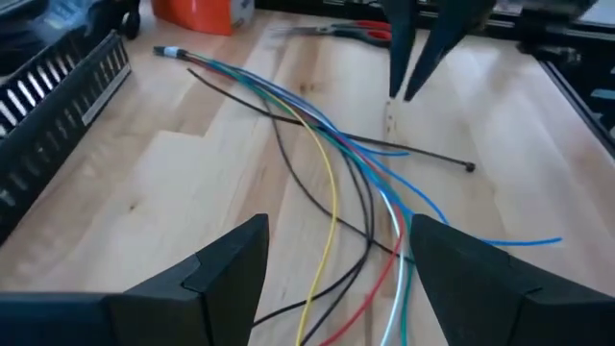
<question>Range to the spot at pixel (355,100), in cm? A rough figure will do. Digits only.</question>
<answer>35</answer>
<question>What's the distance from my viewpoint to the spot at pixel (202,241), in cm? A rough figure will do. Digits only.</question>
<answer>22</answer>
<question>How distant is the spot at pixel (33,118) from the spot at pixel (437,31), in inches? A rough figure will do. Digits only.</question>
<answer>12</answer>
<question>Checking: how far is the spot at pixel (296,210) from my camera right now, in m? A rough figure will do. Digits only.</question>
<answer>0.24</answer>
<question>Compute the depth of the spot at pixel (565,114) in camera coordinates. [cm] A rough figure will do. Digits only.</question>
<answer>36</answer>
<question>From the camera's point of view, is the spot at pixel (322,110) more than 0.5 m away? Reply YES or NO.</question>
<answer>NO</answer>
